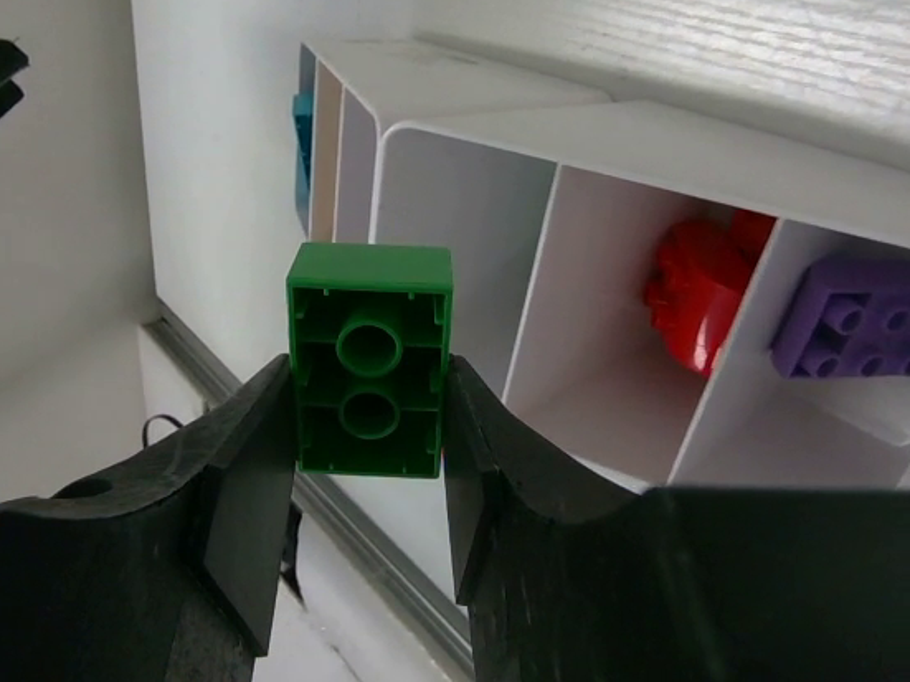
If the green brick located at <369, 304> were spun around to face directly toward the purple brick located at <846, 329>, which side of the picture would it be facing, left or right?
Right.
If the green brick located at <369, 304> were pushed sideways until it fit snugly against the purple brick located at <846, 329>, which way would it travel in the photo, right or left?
Right.
